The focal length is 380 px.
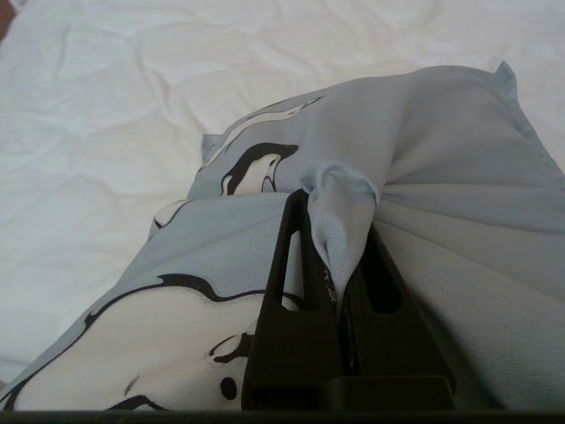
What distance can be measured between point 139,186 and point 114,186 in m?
0.051

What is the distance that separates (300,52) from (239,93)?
0.155 meters

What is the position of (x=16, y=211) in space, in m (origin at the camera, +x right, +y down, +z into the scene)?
(-0.498, -0.001, 0.724)

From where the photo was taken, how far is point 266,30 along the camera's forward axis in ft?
2.708

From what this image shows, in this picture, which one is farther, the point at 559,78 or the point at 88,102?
the point at 88,102

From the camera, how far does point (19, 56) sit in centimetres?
95.9

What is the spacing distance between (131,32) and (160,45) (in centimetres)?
10.7

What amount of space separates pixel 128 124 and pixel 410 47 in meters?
0.576

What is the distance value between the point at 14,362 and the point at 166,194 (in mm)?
354

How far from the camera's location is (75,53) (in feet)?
3.018

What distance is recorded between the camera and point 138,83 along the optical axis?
0.828 meters

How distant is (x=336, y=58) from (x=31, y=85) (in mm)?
704

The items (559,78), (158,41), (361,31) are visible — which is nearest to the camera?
(559,78)

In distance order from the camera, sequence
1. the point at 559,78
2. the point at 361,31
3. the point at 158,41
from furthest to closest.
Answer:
the point at 158,41, the point at 361,31, the point at 559,78

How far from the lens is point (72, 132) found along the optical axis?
796 millimetres

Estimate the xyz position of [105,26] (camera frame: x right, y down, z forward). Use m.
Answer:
(-0.438, -0.458, 0.949)

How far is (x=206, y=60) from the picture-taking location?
0.820m

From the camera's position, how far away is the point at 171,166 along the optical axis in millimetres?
699

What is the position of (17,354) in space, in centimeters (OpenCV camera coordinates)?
(-41.8, 22.5, 60.9)

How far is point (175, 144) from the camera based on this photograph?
28.47 inches

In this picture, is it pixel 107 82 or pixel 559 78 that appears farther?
pixel 107 82

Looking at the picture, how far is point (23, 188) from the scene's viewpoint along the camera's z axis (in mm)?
749

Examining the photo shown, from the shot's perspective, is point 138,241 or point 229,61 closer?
point 138,241
